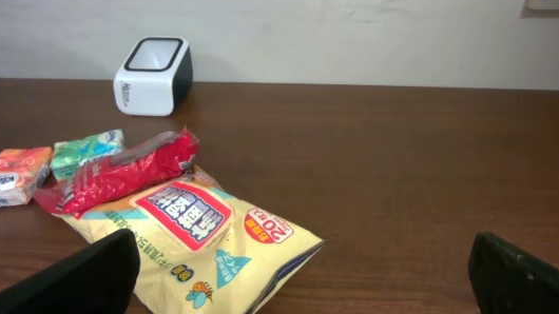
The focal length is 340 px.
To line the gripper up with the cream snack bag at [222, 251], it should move 2.4 in to the left and 4.9 in down.
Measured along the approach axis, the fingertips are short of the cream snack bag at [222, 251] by 4.8 in.
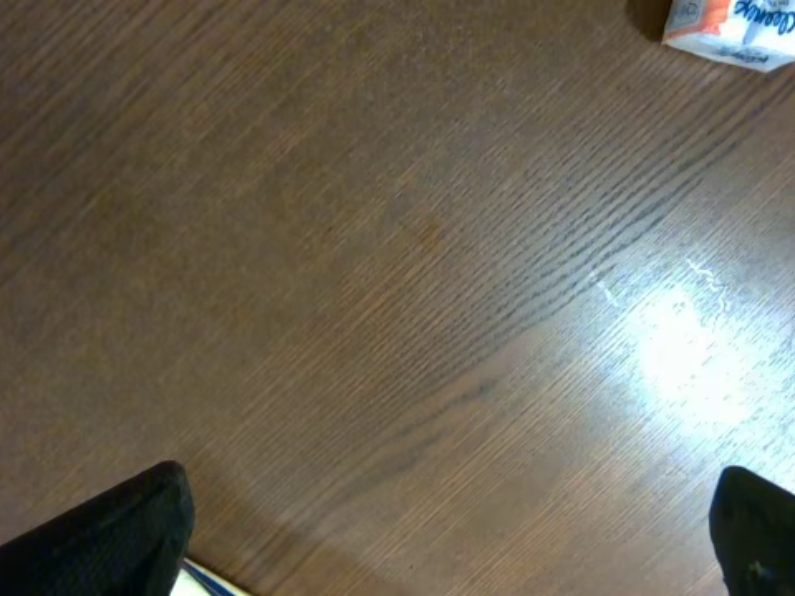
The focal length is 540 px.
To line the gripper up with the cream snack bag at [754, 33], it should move 4.6 in to the right and 3.1 in up.
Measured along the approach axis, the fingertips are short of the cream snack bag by 6.1 in.
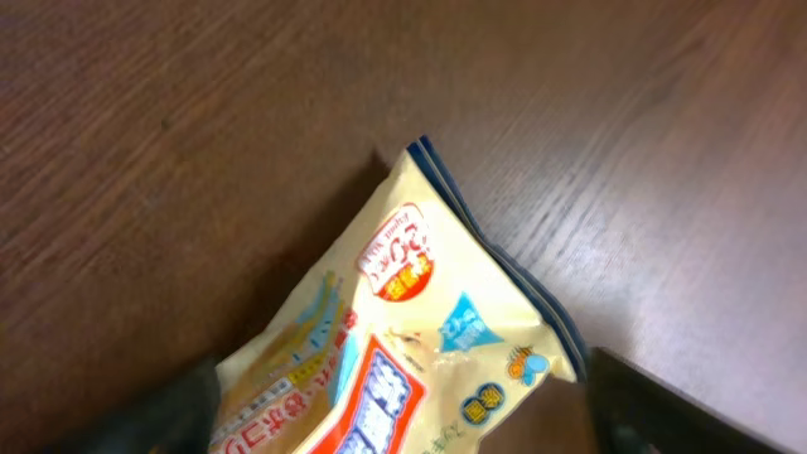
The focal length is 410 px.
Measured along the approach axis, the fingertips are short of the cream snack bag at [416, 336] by 2.5 in.
